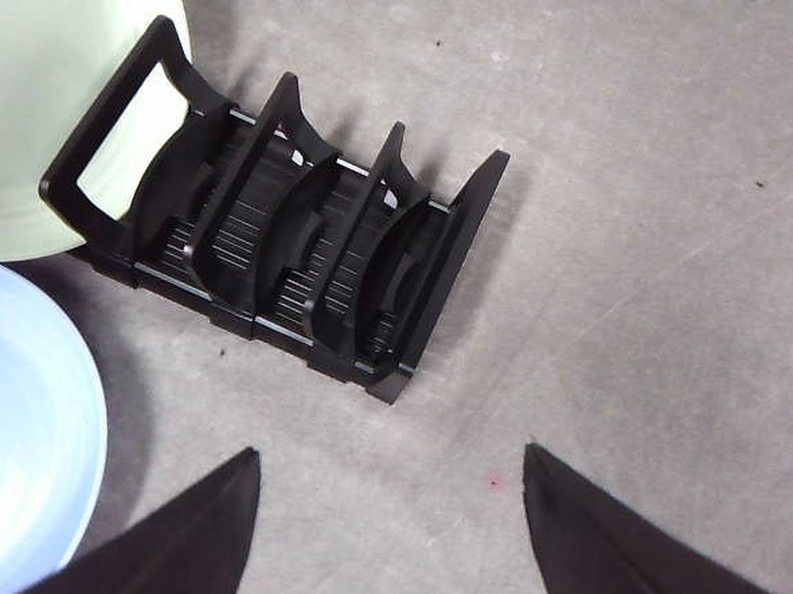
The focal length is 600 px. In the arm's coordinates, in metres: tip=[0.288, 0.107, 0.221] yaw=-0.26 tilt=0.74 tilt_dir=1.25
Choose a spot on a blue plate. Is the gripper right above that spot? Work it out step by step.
Blue plate: pixel (28, 403)
Going straight down, the gripper lands at: (366, 517)
Gap right in the image ≈ -0.169 m
Gap up in the image ≈ 0.051 m
Image right, in the arm's axes = (cos(yaw), sin(yaw)) = (cos(-0.26), sin(-0.26)) = (0.966, -0.257)
Image up, in the arm's axes = (-sin(yaw), cos(yaw)) = (0.257, 0.966)
Move = gap right × image right + gap up × image up = -0.169 × (0.966, -0.257) + 0.051 × (0.257, 0.966) = (-0.150, 0.093) m
Target = tip + move = (0.288, 0.107) + (-0.150, 0.093) = (0.138, 0.200) m
Length of the move = √((-0.150)² + 0.093²) = 0.176 m
Lined up (within 0.02 m)? 0.176 ≥ 0.02, so no
